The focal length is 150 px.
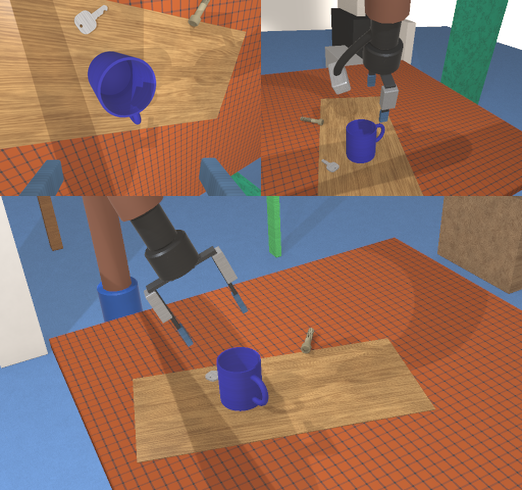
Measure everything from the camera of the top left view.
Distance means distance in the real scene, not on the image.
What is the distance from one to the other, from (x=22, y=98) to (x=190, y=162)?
42.9cm

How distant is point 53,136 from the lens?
9.31 inches

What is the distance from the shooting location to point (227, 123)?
1.392ft

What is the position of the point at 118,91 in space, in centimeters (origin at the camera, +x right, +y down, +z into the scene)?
(-2.0, -1.1, 24.9)

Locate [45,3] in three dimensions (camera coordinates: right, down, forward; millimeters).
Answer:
(-102, -113, 175)

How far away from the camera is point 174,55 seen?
0.272 metres

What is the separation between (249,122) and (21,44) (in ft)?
2.027

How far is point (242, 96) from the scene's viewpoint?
0.409 m

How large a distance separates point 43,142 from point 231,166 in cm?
61.8

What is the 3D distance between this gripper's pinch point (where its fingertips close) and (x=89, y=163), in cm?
22.4

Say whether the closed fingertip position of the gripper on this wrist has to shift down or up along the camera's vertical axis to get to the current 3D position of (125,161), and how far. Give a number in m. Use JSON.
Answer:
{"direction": "down", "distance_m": 0.094}

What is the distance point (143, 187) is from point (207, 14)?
0.416 metres

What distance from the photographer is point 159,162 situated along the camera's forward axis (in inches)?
14.51

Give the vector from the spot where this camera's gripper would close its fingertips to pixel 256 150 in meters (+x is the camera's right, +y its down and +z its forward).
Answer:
(0.489, 0.158, 0.479)

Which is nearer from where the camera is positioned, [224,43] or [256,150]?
[224,43]

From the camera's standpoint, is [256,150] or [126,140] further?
[256,150]

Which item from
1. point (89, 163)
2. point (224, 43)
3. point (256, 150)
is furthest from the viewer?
point (256, 150)

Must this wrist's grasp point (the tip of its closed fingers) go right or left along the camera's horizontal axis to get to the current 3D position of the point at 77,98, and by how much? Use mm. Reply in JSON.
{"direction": "left", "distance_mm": 84}

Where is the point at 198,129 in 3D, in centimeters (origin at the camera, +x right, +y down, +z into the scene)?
(17.7, 8.1, 38.2)

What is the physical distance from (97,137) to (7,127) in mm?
134

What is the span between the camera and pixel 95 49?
21.5 cm

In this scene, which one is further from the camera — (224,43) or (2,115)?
(224,43)

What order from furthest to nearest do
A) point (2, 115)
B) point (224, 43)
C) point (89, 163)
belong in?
point (224, 43), point (89, 163), point (2, 115)

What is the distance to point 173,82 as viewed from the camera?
29.3 cm

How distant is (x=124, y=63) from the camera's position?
0.774 feet

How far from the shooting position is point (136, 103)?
201 mm

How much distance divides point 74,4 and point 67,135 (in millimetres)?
193
